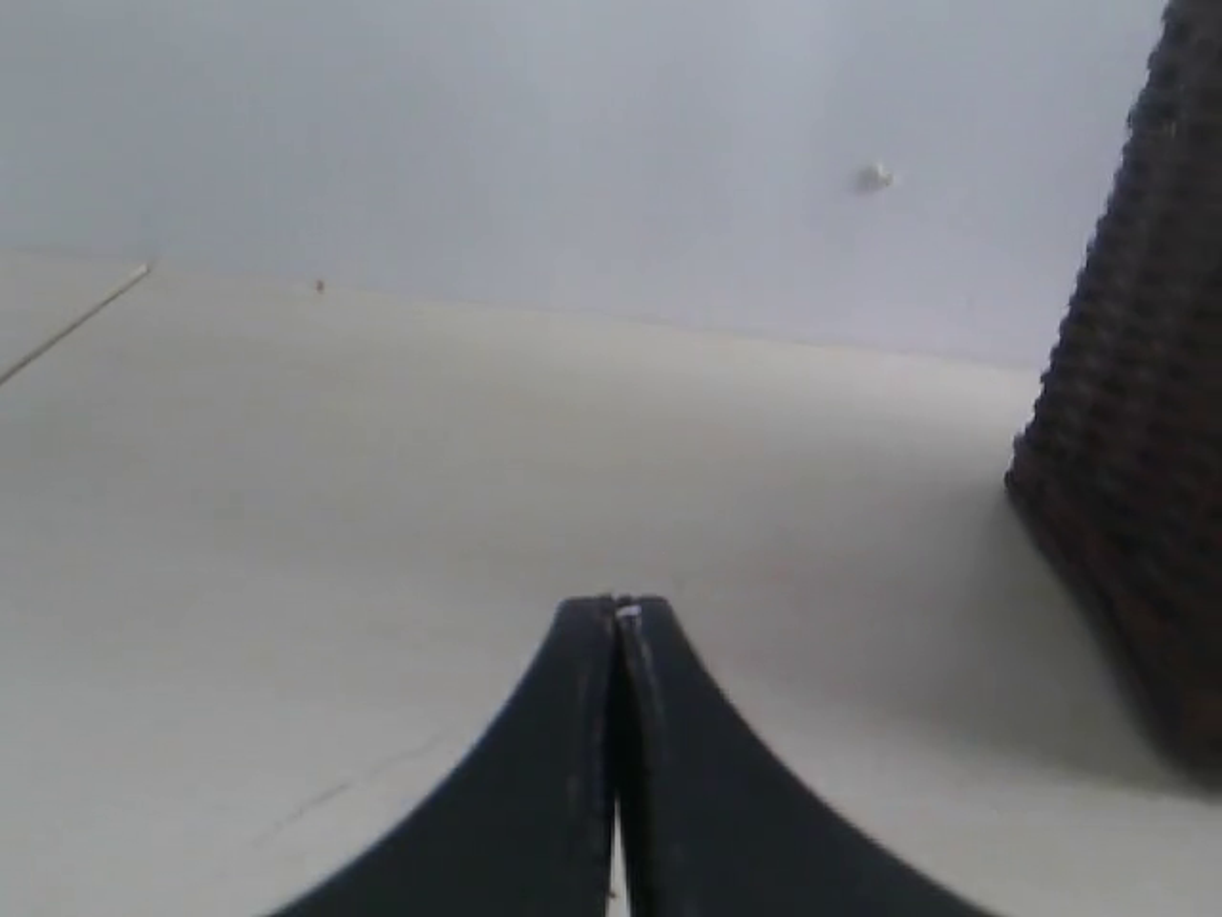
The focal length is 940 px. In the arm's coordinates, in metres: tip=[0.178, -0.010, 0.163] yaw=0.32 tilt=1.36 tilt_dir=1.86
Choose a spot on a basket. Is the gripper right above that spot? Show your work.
Basket: at (1144, 383)
Spot straight below the gripper: below the image
Gap right in the image ≈ 0.249 m
Gap up in the image ≈ 0.278 m
Image right, in the arm's axes = (cos(yaw), sin(yaw)) = (cos(0.32), sin(0.32)) = (0.949, 0.315)
Image up, in the arm's axes = (-sin(yaw), cos(yaw)) = (-0.315, 0.949)
Move = gap right * image right + gap up * image up = 0.249 * (0.949, 0.315) + 0.278 * (-0.315, 0.949) = (0.149, 0.342) m
Goal = tip + move = (0.178, -0.010) + (0.149, 0.342) = (0.327, 0.332) m
Distance to move = sqrt(0.149^2 + 0.342^2) = 0.373 m
Lined up (within 0.02 m)? 0.373 >= 0.02, so no
